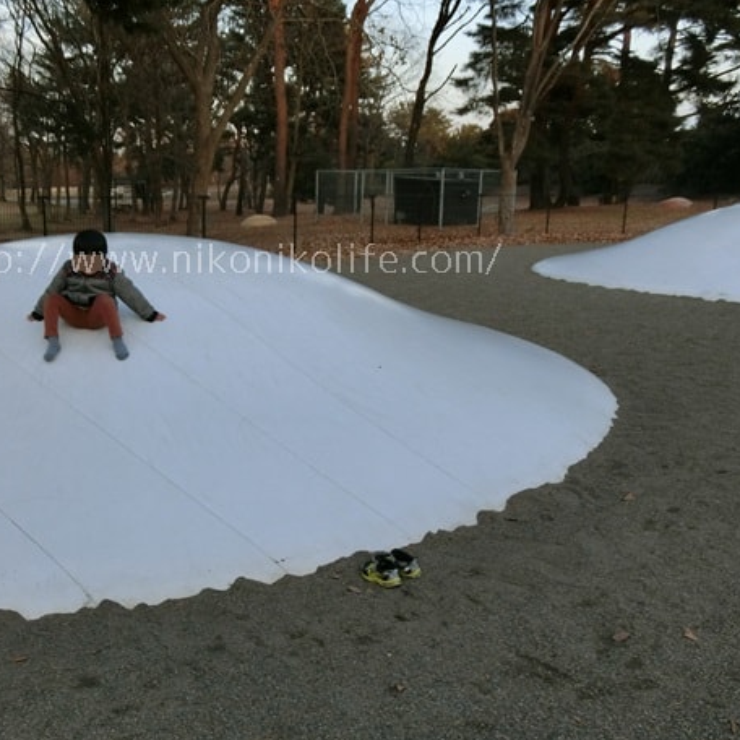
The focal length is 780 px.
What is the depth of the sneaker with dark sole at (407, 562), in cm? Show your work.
Edges: (401, 548), (413, 579)
Actual span ≈ 13.4 cm
Span in the image = √((413 - 401)² + (579 - 548)²) = 33 px
Distance from the camera = focal length × actual span / span in the image = 780 × 13.4 / 33 = 316.7 cm
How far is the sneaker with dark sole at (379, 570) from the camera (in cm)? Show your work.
Edges: (361, 570), (399, 570)
Actual span ≈ 15.2 cm
Span in the image = 399 - 361 = 38 px
Distance from the camera = focal length × actual span / span in the image = 780 × 15.2 / 38 = 312.0 cm
